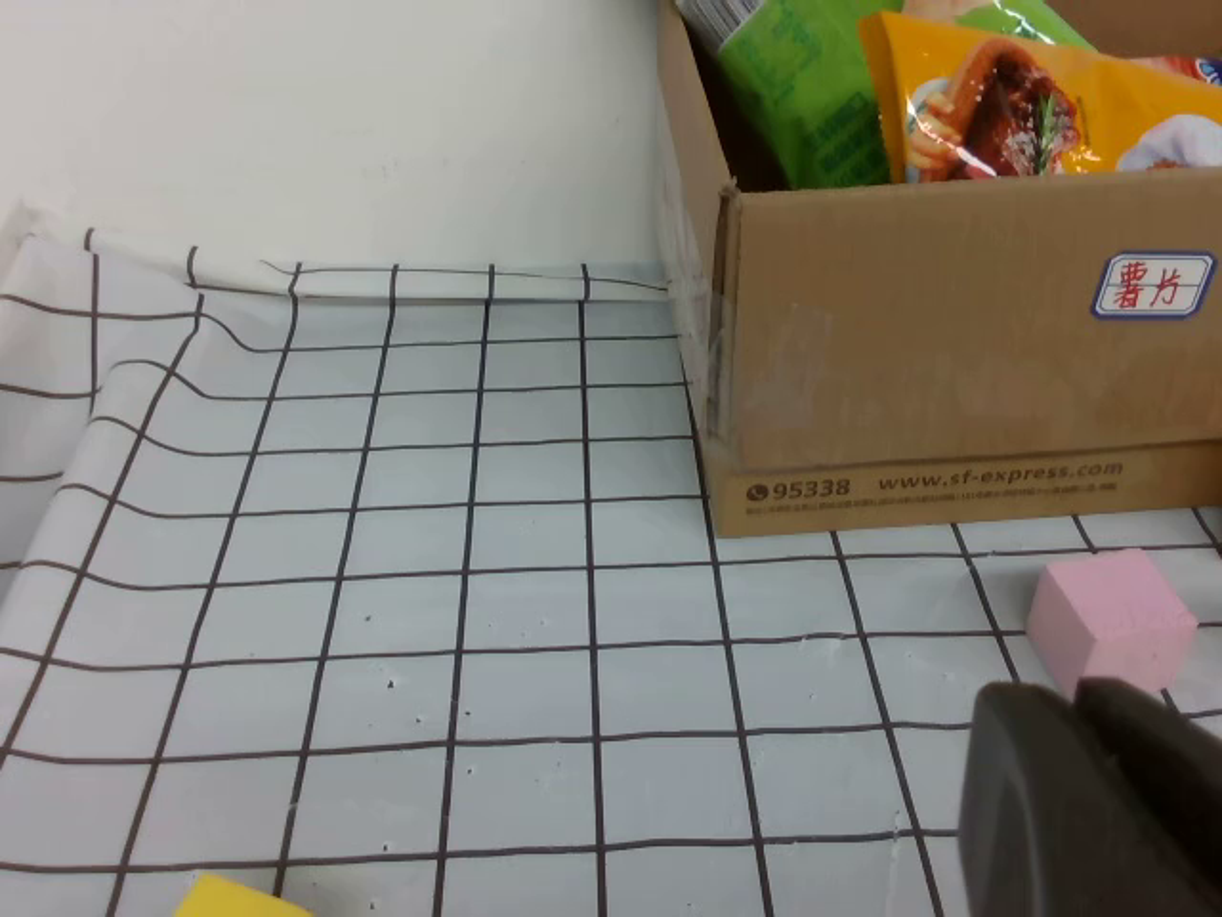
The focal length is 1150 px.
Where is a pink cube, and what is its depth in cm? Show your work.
Pixel: (1112, 623)
Edges: (1026, 625), (1196, 621)
Span in pixels = √((1196 - 1026)² + (625 - 621)²) = 170 px
True span ≈ 5.6 cm
Depth = focal length × true span / span in pixels = 1150 × 5.6 / 170 = 37.9 cm
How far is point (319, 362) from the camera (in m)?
0.577
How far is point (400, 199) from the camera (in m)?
0.601
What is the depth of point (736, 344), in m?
0.399
